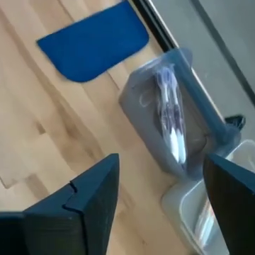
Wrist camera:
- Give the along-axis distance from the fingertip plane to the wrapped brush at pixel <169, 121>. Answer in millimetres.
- 289 millimetres.
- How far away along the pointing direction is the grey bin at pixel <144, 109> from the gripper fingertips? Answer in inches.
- 12.1 inches.
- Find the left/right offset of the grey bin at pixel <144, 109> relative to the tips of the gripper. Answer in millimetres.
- Left by 12 millimetres.
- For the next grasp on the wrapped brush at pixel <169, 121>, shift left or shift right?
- Right.
